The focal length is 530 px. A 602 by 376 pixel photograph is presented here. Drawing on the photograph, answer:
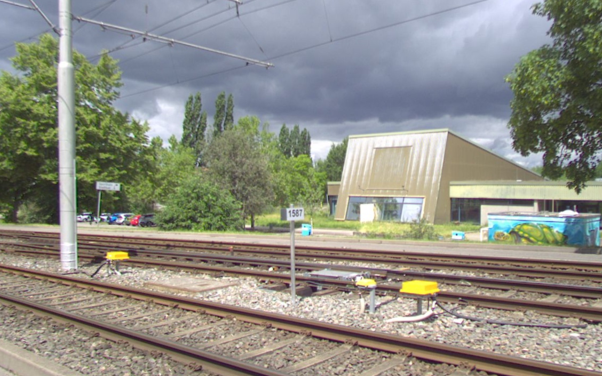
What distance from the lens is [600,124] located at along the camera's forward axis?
1556cm

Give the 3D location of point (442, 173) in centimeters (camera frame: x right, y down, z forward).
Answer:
(1492, -150, 5547)

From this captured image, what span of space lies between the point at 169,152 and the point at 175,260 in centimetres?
5785

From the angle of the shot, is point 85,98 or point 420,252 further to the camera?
point 85,98

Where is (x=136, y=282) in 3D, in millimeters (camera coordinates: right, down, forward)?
(-3106, 1746, 10110)

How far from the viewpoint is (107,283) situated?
1046 cm

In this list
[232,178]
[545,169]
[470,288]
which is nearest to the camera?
[470,288]

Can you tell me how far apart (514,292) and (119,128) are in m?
42.4

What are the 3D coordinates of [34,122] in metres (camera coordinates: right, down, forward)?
(-19.69, -4.65, 40.20)

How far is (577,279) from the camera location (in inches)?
361

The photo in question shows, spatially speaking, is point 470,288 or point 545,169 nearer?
point 470,288

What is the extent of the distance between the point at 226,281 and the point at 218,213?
65.3 feet

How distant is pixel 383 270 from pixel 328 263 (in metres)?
1.42

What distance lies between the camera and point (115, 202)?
45436 mm

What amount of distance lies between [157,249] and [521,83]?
12332 millimetres

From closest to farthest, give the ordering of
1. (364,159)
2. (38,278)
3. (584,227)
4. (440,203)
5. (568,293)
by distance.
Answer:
(568,293), (38,278), (584,227), (440,203), (364,159)

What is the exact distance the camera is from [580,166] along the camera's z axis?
16155mm

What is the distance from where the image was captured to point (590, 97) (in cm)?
1385

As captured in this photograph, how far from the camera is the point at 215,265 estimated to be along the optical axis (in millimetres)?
12887

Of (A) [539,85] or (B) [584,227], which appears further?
(B) [584,227]

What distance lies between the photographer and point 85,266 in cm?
1328

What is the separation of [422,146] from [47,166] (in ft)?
120

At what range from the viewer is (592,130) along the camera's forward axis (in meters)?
16.9
